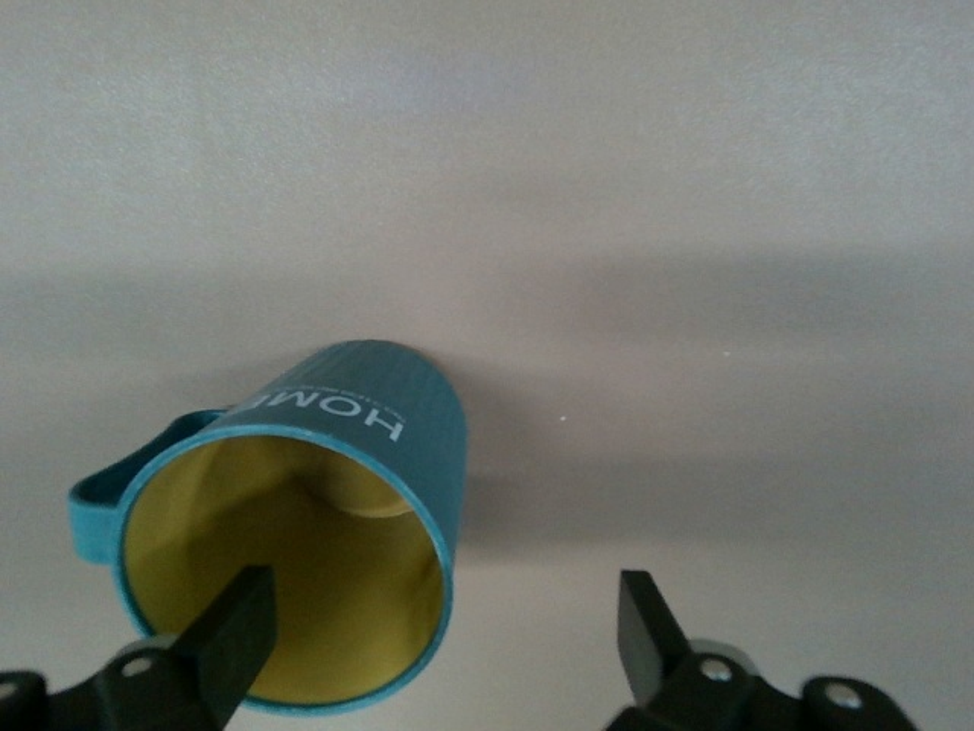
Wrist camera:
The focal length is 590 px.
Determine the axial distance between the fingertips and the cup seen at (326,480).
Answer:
7.5 cm
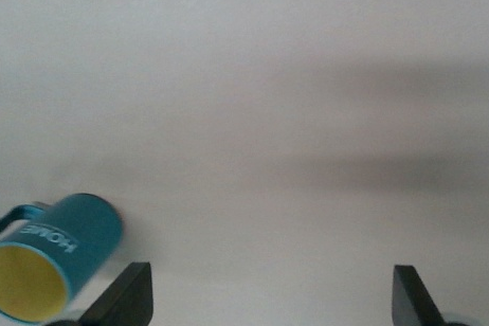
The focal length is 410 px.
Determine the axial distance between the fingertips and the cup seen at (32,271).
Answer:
20.5 cm
